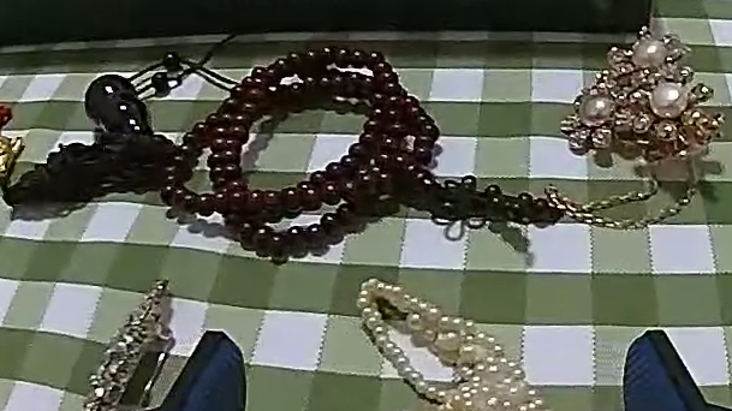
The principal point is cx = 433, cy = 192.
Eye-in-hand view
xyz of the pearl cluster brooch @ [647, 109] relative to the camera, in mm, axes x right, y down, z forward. 52, -13, 180
